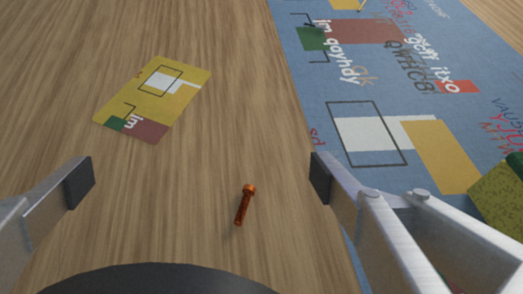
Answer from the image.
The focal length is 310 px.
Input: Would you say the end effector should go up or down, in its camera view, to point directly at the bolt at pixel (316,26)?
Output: up
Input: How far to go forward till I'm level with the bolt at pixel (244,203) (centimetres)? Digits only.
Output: 2.9
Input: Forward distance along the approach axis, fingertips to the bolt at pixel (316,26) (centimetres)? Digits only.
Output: 19.6
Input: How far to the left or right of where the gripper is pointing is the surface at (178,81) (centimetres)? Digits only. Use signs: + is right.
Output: -2.6
